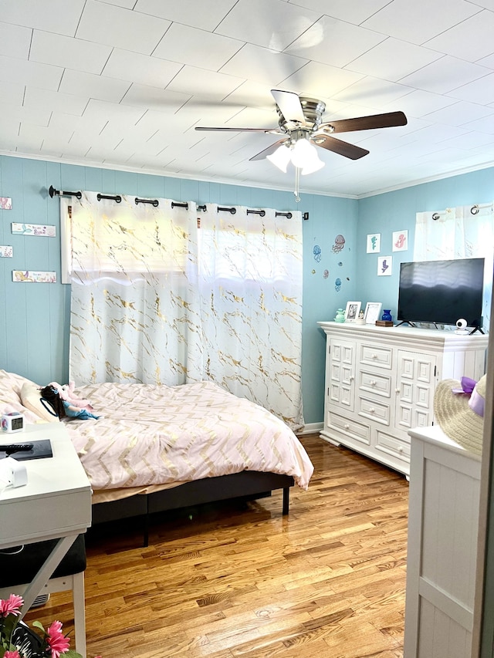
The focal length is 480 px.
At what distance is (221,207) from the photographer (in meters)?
4.56

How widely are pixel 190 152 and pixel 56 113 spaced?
1.07 metres

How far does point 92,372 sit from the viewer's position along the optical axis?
4.09 metres

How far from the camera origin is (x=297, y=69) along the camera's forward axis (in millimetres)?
2248

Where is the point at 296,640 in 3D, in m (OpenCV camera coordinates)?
(0.21, 1.33, 2.07)

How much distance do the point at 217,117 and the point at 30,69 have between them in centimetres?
105

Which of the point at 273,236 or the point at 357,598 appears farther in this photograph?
the point at 273,236

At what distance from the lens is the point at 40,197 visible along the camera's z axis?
3.90 m

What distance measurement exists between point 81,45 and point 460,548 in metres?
2.36

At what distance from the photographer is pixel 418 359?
374 centimetres

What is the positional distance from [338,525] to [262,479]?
57 centimetres

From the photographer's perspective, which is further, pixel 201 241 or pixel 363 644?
pixel 201 241

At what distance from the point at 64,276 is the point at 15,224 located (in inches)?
21.4

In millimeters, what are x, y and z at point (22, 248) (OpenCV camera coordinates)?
(-1794, -642, 3871)

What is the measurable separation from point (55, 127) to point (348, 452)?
11.7 ft

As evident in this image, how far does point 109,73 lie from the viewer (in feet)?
7.60

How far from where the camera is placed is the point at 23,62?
7.24 feet

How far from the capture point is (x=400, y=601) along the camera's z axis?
2330 millimetres

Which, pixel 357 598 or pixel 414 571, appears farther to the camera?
pixel 357 598

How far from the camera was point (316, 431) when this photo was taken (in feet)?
16.8

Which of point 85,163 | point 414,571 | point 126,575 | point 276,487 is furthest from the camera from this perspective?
point 85,163

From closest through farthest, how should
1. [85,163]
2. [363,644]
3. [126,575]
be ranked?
1. [363,644]
2. [126,575]
3. [85,163]

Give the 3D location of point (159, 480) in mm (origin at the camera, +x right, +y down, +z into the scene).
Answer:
(-506, 873, 2793)
